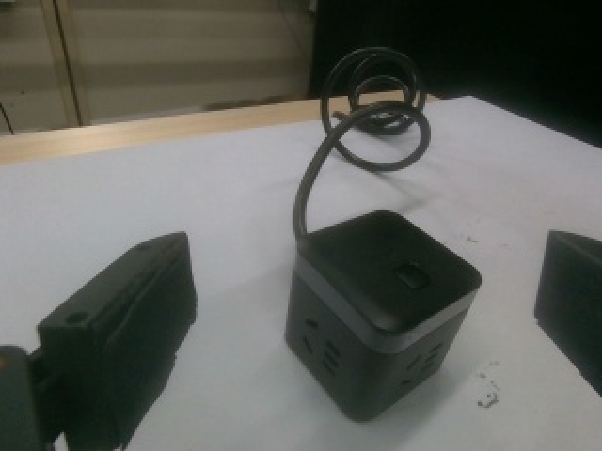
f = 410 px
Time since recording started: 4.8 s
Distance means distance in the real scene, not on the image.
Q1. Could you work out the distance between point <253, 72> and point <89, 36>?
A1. 57 centimetres

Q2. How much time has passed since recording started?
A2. 4.8 seconds have passed since recording started.

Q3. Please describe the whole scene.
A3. A dark, cube-shaped power strip with outlet slots on its sides and a button on top sits on a white surface. Its dark cord loops and coils behind it toward a light wooden edge. Two dark gripper fingers come in from the left and right sides of the view.

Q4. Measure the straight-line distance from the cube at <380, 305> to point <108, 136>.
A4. 34 centimetres

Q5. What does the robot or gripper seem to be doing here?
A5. Probably reaching to grasp an object

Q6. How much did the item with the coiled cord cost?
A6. Can't tell from the photo

